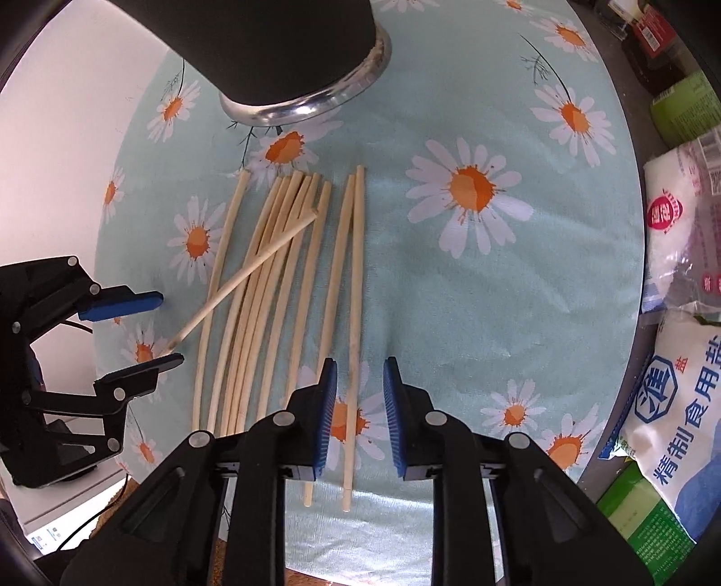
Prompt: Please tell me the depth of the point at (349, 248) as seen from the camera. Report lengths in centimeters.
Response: 13.0 cm.

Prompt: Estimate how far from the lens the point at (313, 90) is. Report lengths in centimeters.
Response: 11.7 cm.

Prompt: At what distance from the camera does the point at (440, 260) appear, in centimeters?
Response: 12.2 cm.

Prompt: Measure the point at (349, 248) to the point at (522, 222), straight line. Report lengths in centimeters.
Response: 8.6 cm.

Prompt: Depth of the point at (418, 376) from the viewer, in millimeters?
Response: 127 mm.

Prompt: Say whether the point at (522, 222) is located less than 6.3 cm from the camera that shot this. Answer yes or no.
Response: No.

